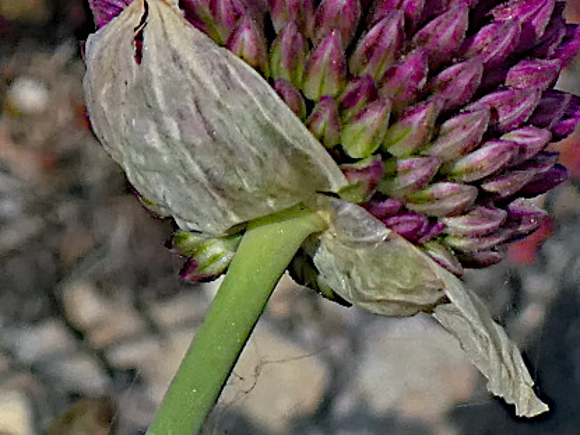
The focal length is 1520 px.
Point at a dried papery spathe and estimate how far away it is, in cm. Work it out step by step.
Pixel: (197, 122)
Edges: (99, 30), (292, 206)
Span in the image = √((292 - 99)² + (206 - 30)²) = 261 px
Actual span ≈ 1.6 cm
Distance from the camera = focal length · actual span / span in the image = 1520 · 1.6 / 261 = 9.3 cm
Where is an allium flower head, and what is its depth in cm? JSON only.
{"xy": [379, 14], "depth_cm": 9.7}
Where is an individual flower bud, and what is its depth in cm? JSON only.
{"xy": [442, 199], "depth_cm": 9.7}
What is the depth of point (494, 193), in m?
0.10
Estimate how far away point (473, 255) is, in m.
0.10
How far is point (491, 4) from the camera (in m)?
0.10
